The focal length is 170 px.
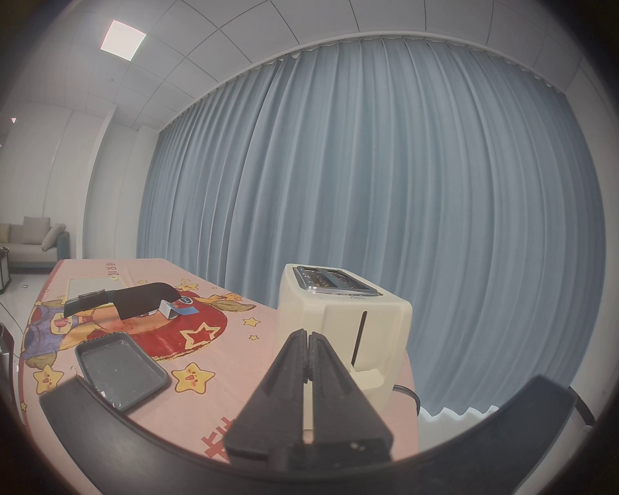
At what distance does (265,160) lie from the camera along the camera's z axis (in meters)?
1.114

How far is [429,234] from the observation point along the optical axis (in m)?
0.717

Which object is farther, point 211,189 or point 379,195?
point 211,189

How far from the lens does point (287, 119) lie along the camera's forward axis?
3.442 feet

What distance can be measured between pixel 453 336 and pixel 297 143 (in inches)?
57.46

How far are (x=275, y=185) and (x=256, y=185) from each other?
16.6cm

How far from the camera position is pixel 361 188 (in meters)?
0.848

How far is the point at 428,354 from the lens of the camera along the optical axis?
68.3cm

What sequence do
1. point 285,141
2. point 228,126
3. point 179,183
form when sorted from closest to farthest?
point 285,141 → point 228,126 → point 179,183

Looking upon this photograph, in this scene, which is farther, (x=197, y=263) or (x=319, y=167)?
(x=197, y=263)

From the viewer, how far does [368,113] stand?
0.838 metres

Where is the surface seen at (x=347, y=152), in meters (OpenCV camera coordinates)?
(0.224, -0.551, 0.883)

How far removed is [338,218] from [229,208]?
32.99 inches

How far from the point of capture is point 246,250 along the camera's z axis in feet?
3.822

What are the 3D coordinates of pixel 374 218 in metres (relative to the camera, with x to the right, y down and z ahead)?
(0.337, -0.147, 0.826)

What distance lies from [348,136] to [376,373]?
1.114 meters

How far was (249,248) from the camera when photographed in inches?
44.05

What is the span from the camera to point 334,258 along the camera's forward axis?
0.886 metres

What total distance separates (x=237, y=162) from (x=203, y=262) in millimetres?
910

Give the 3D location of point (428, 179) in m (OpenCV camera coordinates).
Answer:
(0.617, -0.350, 0.712)

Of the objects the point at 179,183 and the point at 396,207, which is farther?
the point at 179,183

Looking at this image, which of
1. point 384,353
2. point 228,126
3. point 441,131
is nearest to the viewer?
point 384,353

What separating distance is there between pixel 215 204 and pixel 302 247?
900mm
